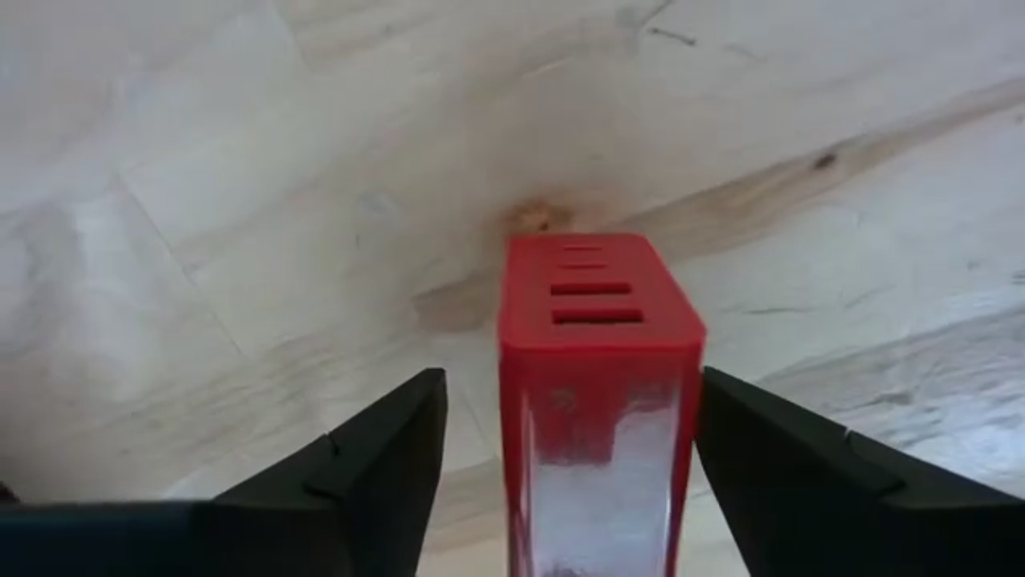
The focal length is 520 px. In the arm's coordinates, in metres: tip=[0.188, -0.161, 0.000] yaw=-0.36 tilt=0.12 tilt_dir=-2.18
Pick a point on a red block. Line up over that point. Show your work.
Red block: pixel (599, 322)
Where the gripper would land: (564, 384)
Offset right in the image ≈ 0.003 m
Offset up in the image ≈ 0.028 m
Image right, in the arm's axes = (cos(yaw), sin(yaw)) = (cos(-0.36), sin(-0.36)) = (0.936, -0.352)
Image up, in the arm's axes = (-sin(yaw), cos(yaw)) = (0.352, 0.936)
Move = offset right × image right + offset up × image up = 0.003 × (0.936, -0.352) + 0.028 × (0.352, 0.936) = (0.013, 0.025) m
New position = tip + move = (0.188, -0.161) + (0.013, 0.025) = (0.201, -0.136) m
Distance to move = √(0.013² + 0.025²) = 0.028 m
Lined up already (within 0.02 m)? 0.028 ≥ 0.02, so no
